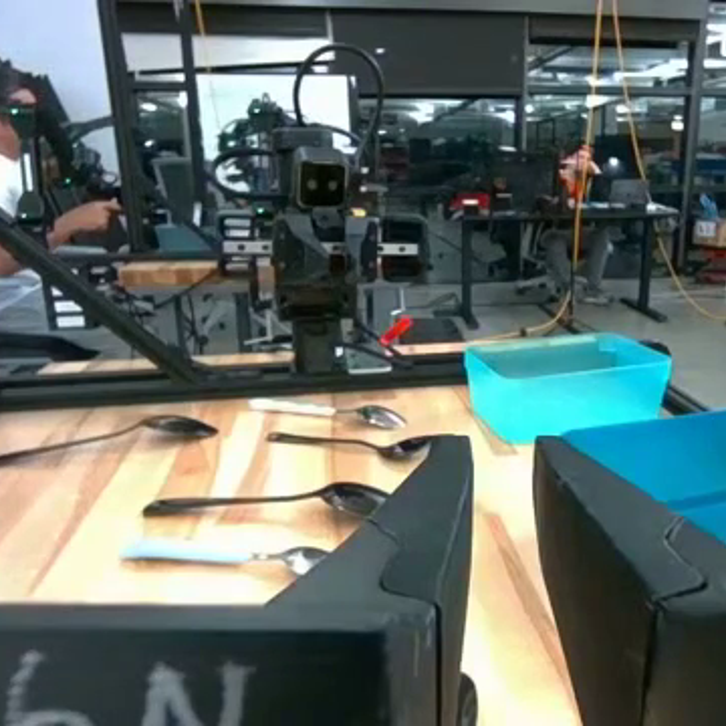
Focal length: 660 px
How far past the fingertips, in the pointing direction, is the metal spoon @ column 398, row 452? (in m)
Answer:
0.387 m
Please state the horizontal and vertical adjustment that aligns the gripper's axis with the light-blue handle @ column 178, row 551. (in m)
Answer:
left: 0.184 m and down: 0.203 m
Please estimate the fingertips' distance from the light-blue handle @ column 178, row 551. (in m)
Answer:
0.367 m
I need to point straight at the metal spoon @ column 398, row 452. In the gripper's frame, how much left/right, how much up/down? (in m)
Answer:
left: 0.058 m and down: 0.210 m
